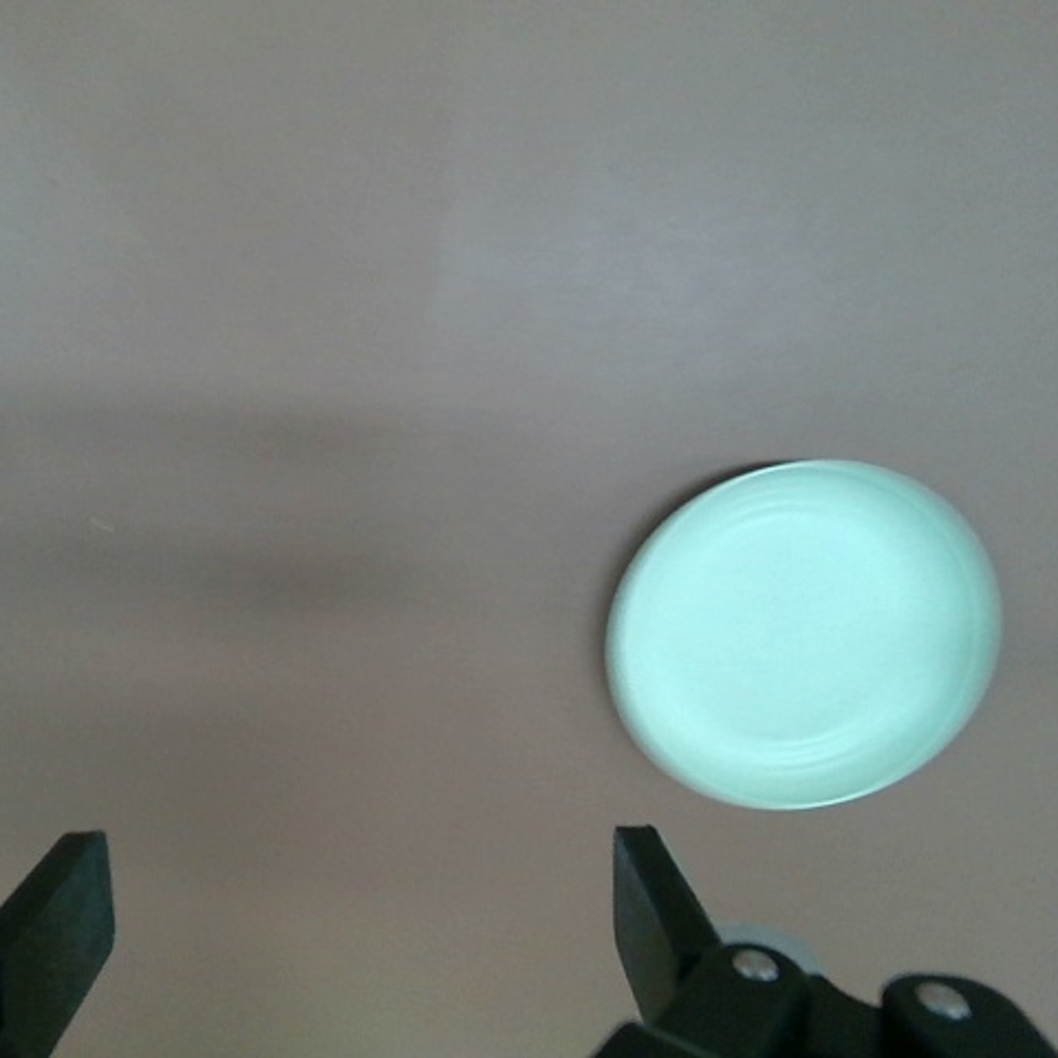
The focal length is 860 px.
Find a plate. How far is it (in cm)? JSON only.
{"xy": [803, 633], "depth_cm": 53.6}
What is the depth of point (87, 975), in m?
0.136
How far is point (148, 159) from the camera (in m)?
0.506
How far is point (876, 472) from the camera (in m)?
0.495
